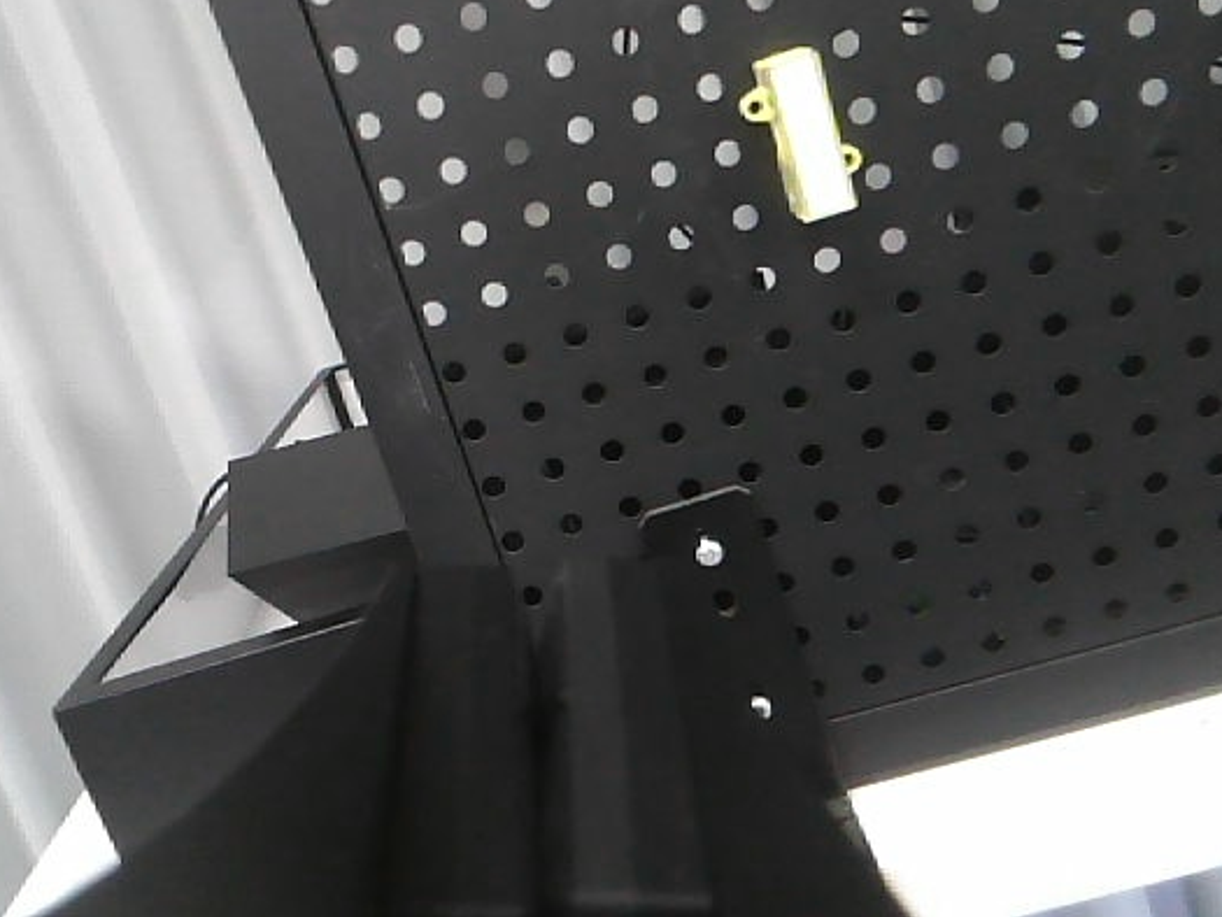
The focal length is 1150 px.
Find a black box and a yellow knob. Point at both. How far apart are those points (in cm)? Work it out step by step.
Black box: pixel (308, 515), depth ≈ 35.0 cm
Yellow knob: pixel (806, 131), depth ≈ 25.2 cm
Gap in the image plane ≈ 16.2 cm
Depth gap = 35.0 - 25.2 = 9.8 cm
Distance = √(gap in the image plane² + depth gap²) = √(16.2² + 9.8²) = 18.9 cm
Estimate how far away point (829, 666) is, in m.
0.302
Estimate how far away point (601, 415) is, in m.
0.286
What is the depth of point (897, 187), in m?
0.271
